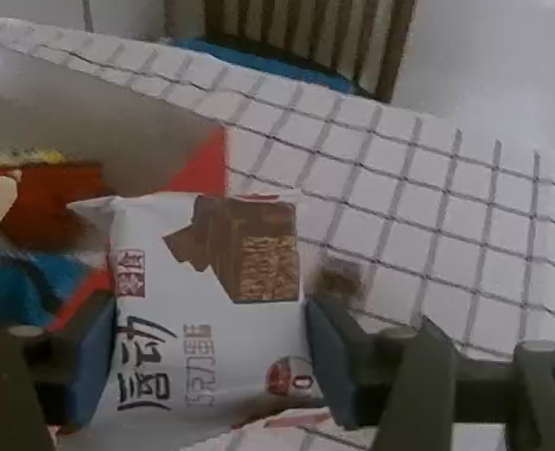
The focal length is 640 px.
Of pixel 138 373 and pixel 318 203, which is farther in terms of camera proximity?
pixel 318 203

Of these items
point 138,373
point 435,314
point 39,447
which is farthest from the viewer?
point 435,314

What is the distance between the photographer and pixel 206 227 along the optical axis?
0.143 metres

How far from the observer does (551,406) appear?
7.5cm

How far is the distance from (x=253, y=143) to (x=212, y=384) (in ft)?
1.338

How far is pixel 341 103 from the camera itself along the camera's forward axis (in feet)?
1.873

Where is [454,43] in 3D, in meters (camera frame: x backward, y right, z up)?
(-1.148, 0.338, 0.334)

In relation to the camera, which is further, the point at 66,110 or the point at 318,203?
the point at 318,203

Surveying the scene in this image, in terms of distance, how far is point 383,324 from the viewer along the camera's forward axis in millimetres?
413

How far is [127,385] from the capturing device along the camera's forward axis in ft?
0.410

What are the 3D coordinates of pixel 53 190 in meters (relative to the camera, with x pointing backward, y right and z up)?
(-0.380, -0.138, 0.020)

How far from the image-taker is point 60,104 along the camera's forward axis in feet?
1.404

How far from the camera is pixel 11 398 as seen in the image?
75mm

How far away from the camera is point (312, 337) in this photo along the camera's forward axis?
13.3cm

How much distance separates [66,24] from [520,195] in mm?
726

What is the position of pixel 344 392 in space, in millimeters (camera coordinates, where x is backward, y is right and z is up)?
(-107, 12, -28)

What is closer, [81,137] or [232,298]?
[232,298]

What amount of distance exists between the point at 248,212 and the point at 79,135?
32.6cm

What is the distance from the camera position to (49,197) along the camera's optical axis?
1.249 feet

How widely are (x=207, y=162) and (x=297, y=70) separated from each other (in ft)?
2.697

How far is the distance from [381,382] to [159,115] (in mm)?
321

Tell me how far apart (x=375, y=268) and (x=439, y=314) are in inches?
2.19

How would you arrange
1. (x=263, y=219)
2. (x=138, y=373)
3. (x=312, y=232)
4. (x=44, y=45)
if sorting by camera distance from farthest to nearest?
(x=44, y=45) → (x=312, y=232) → (x=263, y=219) → (x=138, y=373)
